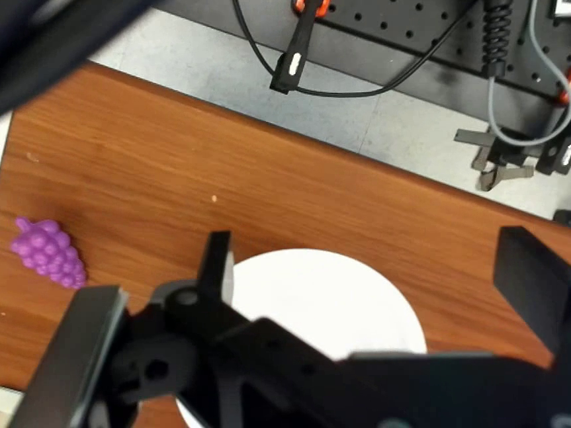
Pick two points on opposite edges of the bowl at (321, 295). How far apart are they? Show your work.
Actual span ≈ 16.5 cm
Opposite edges: (243, 260), (426, 348)
Span in the image = √((426 − 243)² + (348 − 260)²) = 203 px
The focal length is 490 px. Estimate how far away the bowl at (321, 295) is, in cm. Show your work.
Distance from the camera = focal length × actual span ÷ span in the image = 490 × 16.5 ÷ 203 = 39.8 cm
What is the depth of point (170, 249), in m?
0.439
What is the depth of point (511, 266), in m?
0.151
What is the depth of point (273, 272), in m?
0.395
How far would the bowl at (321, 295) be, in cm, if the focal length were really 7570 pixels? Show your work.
Distance from the camera = focal length × actual span ÷ span in the image = 7570 × 16.5 ÷ 203 = 615.3 cm
